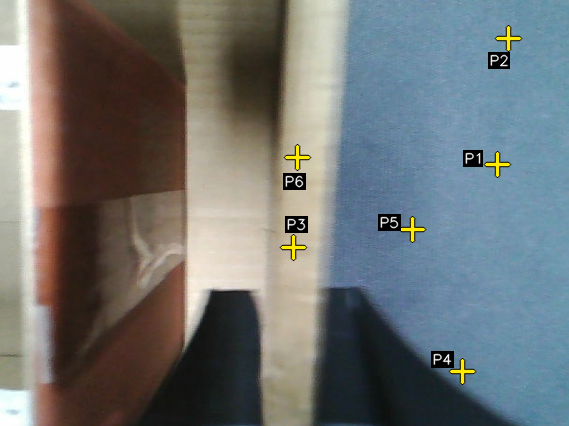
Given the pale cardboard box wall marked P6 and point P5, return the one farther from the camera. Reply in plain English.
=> Point P5 sits farther back.
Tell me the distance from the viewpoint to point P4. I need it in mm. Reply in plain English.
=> It's 260 mm away.
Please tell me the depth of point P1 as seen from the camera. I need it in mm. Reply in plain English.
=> Roughly 264 mm.
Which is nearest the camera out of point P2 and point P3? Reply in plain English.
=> Closer: point P3
